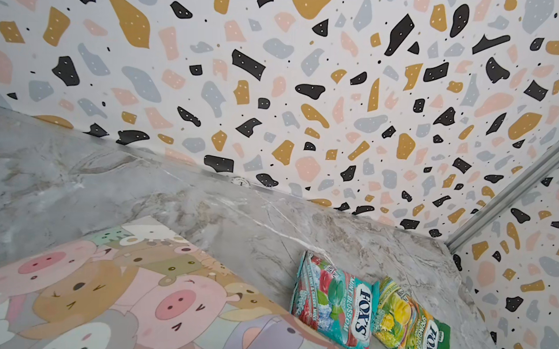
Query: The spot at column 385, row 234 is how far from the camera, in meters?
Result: 0.670
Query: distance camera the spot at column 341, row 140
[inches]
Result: 23.1
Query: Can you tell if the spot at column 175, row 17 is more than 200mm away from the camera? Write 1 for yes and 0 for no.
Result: 1
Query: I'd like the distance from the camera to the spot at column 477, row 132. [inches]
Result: 22.9
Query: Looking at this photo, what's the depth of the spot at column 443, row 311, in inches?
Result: 22.3
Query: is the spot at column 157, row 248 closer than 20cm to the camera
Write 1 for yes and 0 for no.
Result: 0
